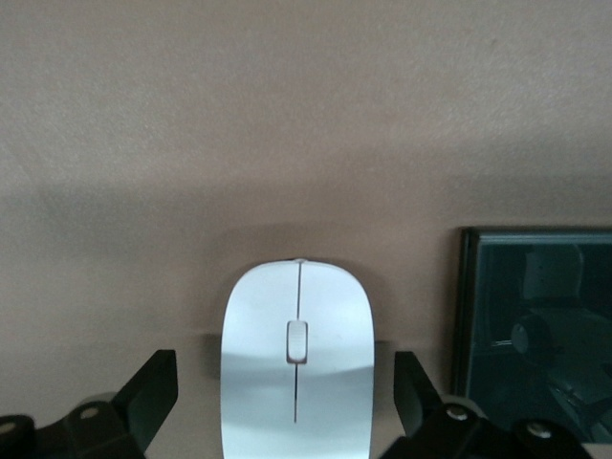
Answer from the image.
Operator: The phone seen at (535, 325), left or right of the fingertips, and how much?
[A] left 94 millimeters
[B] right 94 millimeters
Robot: B
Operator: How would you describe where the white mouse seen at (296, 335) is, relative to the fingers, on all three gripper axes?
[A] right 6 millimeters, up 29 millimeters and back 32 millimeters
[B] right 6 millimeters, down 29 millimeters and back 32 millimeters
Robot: A
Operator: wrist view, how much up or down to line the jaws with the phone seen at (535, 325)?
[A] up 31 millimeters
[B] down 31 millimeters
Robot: A
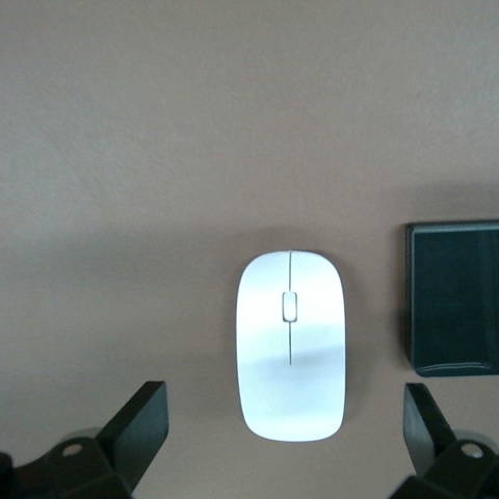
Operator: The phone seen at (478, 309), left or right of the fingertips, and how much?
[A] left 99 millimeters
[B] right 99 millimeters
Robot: B
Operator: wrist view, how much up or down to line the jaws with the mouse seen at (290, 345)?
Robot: up 11 millimeters
